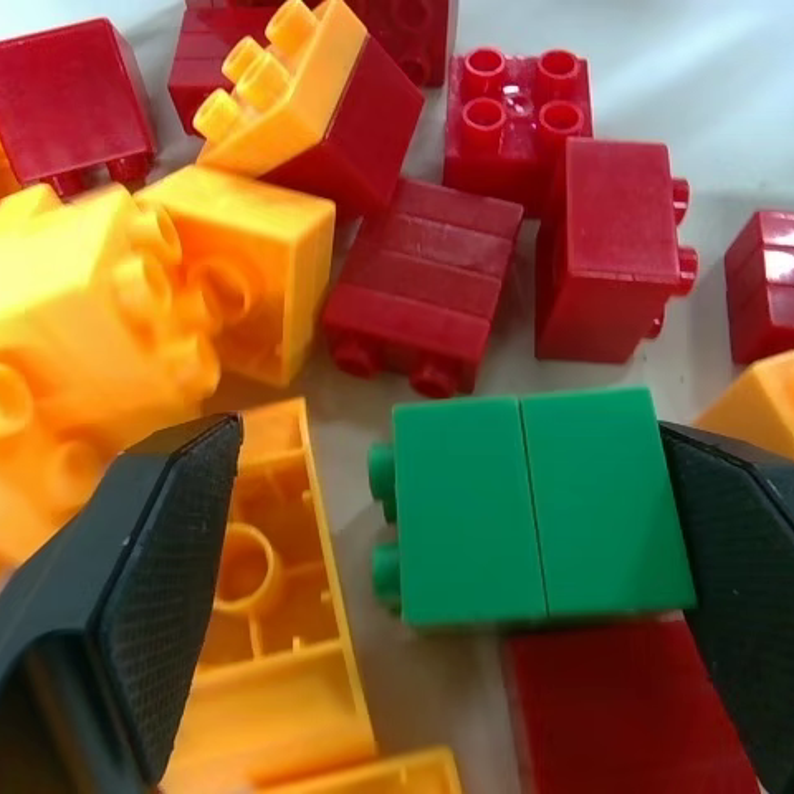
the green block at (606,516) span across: 1.9 cm
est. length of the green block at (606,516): 3.2 cm
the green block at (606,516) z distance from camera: 8.9 cm
